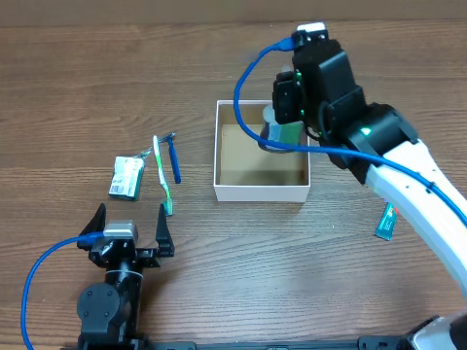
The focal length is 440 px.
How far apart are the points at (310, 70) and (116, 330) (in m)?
0.431
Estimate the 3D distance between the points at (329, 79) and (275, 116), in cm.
16.1
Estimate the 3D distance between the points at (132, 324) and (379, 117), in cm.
46.1
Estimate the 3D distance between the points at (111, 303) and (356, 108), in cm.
40.4
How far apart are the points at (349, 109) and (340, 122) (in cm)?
1.9
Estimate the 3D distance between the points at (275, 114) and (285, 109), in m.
0.016
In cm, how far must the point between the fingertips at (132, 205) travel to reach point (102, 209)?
4.9
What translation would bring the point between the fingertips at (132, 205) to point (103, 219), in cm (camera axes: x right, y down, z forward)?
-4.8, 2.3, -0.4
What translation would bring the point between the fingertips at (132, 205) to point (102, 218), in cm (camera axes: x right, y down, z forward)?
-4.9, 2.1, -0.6
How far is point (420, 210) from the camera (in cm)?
45.0
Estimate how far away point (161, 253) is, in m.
0.739
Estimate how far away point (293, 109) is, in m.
0.641
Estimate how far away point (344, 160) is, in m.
0.497
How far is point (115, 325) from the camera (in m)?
0.604
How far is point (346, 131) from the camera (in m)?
0.495
